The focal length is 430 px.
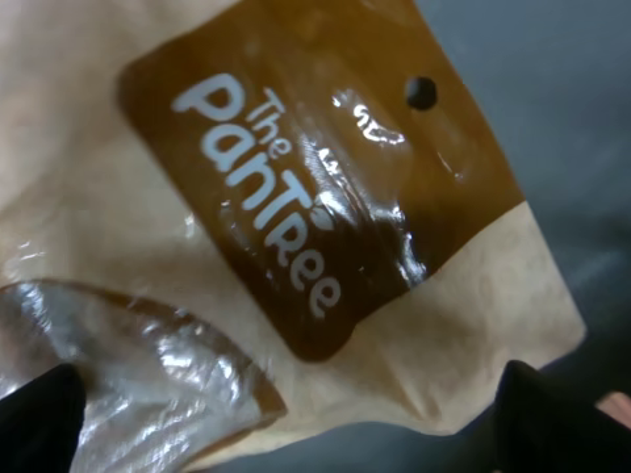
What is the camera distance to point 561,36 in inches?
3.98

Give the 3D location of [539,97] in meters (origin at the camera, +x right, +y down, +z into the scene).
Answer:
(0.052, -0.033, 0.105)

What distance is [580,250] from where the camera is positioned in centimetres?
11.6

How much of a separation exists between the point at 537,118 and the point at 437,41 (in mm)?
31

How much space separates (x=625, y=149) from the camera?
4.30 inches

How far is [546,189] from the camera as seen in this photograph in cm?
11.1

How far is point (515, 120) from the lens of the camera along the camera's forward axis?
10.6 centimetres

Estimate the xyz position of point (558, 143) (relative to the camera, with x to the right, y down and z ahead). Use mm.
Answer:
(58, -22, 108)

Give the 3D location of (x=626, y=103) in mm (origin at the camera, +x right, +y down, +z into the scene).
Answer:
(72, -31, 106)

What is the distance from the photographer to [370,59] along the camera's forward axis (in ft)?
0.342

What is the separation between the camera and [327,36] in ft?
0.340

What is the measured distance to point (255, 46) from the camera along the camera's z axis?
0.102 meters

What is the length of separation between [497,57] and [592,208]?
0.045 metres

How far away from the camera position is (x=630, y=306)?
0.380 ft

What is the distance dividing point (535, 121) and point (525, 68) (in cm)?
1.3

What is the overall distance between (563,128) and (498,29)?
28 millimetres
